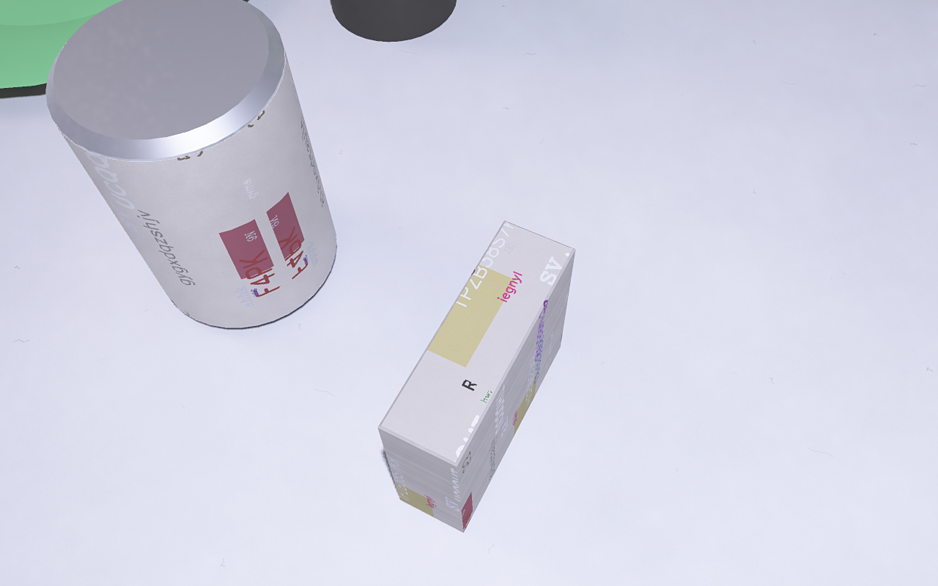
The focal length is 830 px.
From the camera, how far is the box at 478,376?
Its depth is about 24.2 cm.

From the camera, how far is the can at 199,153?
Its depth is about 24.3 cm.

From the camera, how far is the point at 282,78?
Its depth is about 25.7 cm.

From the camera, how far is the point at 384,472?
Its depth is about 30.0 cm.

From the camera, how far is the point at 318,226?
Its depth is about 31.5 cm.

